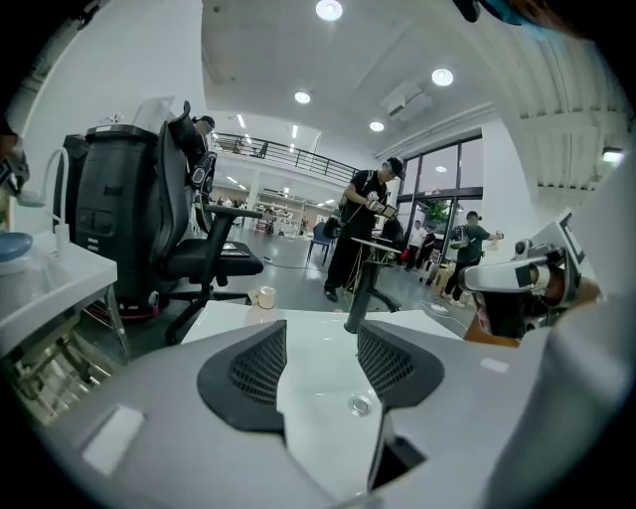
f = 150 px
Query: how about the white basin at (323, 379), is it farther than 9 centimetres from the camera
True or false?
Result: True.
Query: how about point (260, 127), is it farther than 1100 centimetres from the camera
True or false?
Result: False.
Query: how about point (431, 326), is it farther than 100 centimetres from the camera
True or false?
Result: False.
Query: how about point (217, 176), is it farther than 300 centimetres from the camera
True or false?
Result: True.
